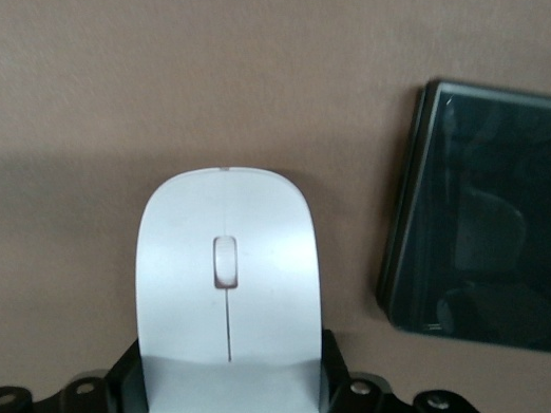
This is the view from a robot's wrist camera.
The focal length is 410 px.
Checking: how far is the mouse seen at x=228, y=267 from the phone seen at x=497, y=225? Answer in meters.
0.091 m.
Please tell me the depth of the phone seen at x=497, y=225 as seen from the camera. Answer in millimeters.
139 mm.
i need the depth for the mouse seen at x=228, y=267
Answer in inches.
5.1 in.
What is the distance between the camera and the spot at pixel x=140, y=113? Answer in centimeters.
13.8 cm.
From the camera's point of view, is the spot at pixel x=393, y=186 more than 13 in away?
Nope.
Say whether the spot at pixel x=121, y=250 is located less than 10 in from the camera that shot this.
Yep.
